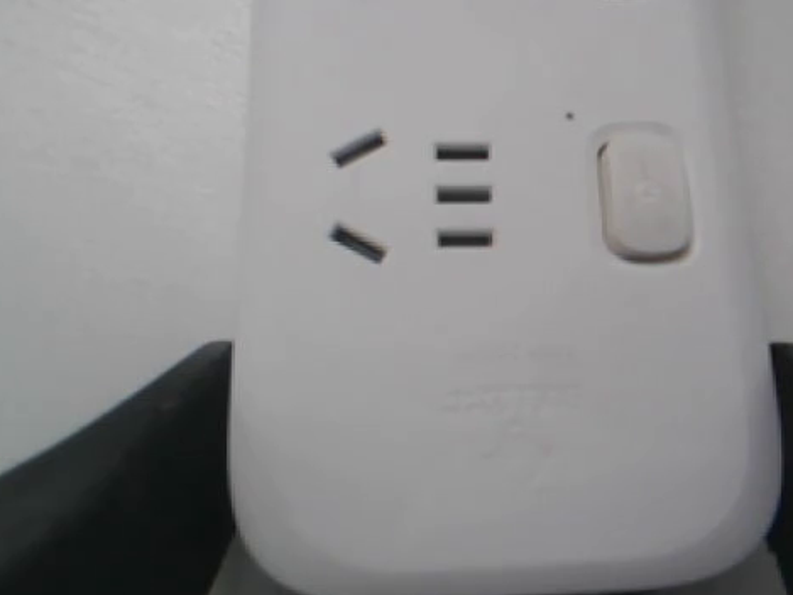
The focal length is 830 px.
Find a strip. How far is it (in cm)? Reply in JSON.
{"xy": [503, 355], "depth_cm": 10.3}
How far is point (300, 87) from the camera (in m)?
0.11
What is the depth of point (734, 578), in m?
0.13
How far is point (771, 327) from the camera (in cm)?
14.2
